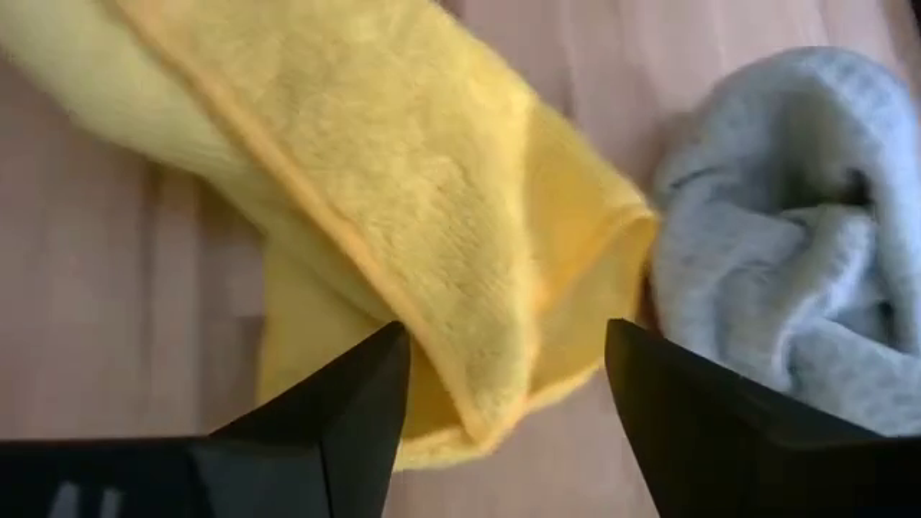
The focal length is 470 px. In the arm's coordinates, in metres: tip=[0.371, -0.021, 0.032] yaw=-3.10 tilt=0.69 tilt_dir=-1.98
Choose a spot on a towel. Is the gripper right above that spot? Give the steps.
Towel: at (475, 288)
Spot straight below the gripper: (490, 344)
Gap right in the image ≈ -0.003 m
Gap up in the image ≈ 0.014 m
Image right, in the arm's axes = (cos(yaw), sin(yaw)) = (cos(-3.10), sin(-3.10)) = (-0.999, -0.042)
Image up, in the arm's axes = (-sin(yaw), cos(yaw)) = (0.042, -0.999)
Move = gap right * image right + gap up * image up = -0.003 * (-0.999, -0.042) + 0.014 * (0.042, -0.999) = (0.004, -0.014) m
New position = tip + move = (0.371, -0.021) + (0.004, -0.014) = (0.375, -0.035) m
Length of the move = sqrt(0.004^2 + (-0.014)^2) = 0.015 m
Lined up (within 0.02 m)? 0.015 < 0.02, so yes
